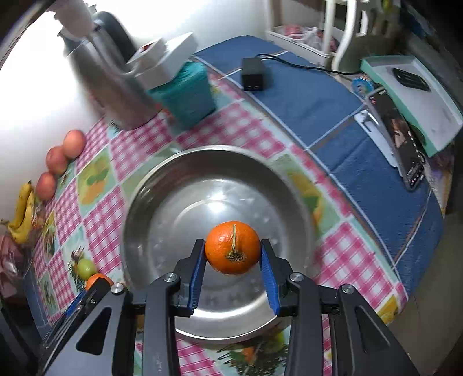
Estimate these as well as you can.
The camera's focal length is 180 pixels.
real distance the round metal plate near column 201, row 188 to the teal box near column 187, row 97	0.130 m.
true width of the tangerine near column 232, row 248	0.035 m.
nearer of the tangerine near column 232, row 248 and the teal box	The tangerine.
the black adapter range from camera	0.241 m.
